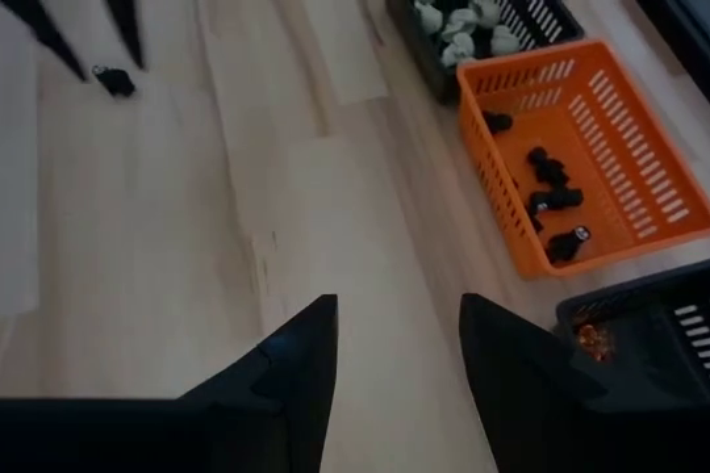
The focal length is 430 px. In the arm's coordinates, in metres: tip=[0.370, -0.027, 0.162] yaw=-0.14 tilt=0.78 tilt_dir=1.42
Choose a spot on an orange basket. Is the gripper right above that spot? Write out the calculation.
Orange basket: pixel (560, 86)
Spot straight below the gripper: (368, 382)
Error right in the picture ≈ 0.146 m
Error up in the picture ≈ 0.211 m
Picture right, in the arm's axes = (cos(yaw), sin(yaw)) = (cos(-0.14), sin(-0.14)) = (0.990, -0.140)
Picture up, in the arm's axes = (-sin(yaw), cos(yaw)) = (0.140, 0.990)
Move = error right × picture right + error up × picture up = 0.146 × (0.990, -0.140) + 0.211 × (0.140, 0.990) = (0.174, 0.188) m
Goal = tip + move = (0.370, -0.027) + (0.174, 0.188) = (0.544, 0.161) m
Length of the move = √(0.174² + 0.188²) = 0.256 m
Lined up (within 0.02 m)? 0.256 ≥ 0.02, so no
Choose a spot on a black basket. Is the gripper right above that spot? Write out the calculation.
Black basket: pixel (541, 21)
Spot straight below the gripper: (368, 382)
Error right in the picture ≈ 0.134 m
Error up in the picture ≈ 0.264 m
Picture right, in the arm's axes = (cos(yaw), sin(yaw)) = (cos(-0.14), sin(-0.14)) = (0.990, -0.140)
Picture up, in the arm's axes = (-sin(yaw), cos(yaw)) = (0.140, 0.990)
Move = error right × picture right + error up × picture up = 0.134 × (0.990, -0.140) + 0.264 × (0.140, 0.990) = (0.170, 0.243) m
Goal = tip + move = (0.370, -0.027) + (0.170, 0.243) = (0.540, 0.216) m
Length of the move = √(0.170² + 0.243²) = 0.297 m
Lined up (within 0.02 m)? 0.297 ≥ 0.02, so no
